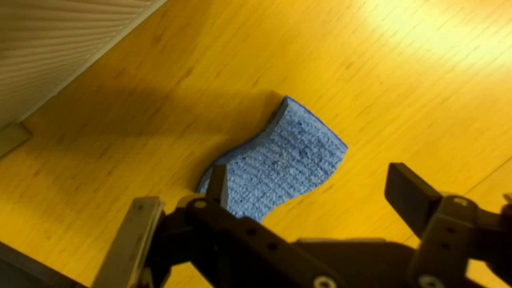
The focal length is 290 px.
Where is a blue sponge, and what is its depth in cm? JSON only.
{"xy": [276, 162], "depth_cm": 23.2}
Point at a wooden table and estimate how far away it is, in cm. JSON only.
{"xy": [399, 120], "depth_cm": 23.5}
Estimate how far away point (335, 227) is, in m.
0.276
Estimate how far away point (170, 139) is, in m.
0.241
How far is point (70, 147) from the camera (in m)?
0.245
